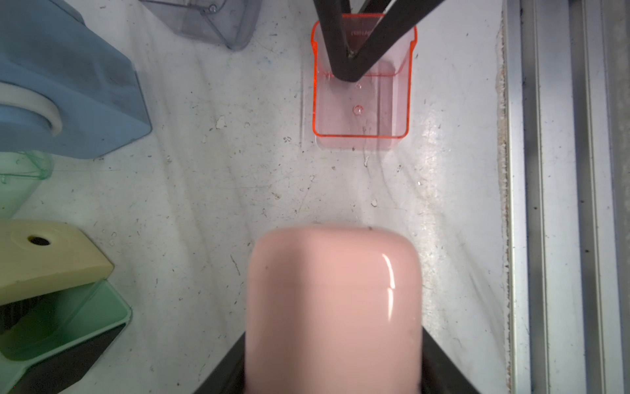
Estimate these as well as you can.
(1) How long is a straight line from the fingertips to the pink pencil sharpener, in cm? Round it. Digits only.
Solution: 5
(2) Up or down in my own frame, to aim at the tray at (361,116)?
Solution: up
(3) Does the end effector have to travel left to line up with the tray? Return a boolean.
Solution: False
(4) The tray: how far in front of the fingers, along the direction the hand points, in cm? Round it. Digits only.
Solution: 9
